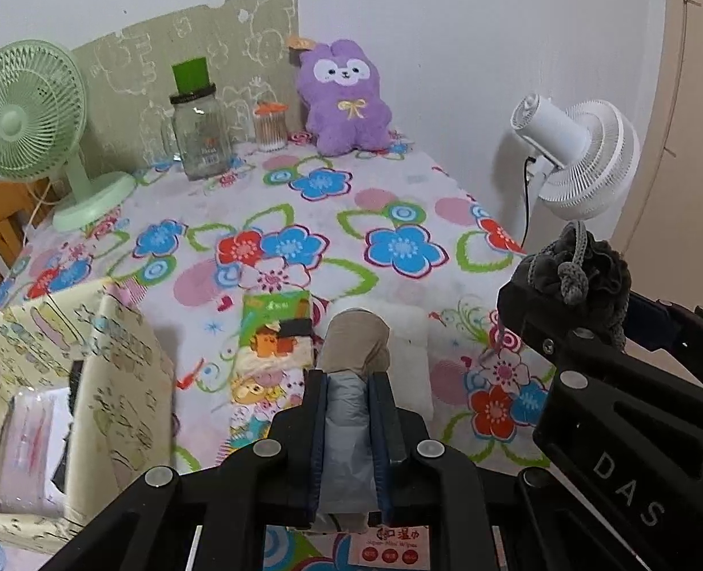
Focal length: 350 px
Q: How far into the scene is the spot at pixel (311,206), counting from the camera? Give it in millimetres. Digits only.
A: 407
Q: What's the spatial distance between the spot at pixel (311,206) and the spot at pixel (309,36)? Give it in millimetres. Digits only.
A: 362
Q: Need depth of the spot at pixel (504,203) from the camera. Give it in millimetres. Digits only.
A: 867
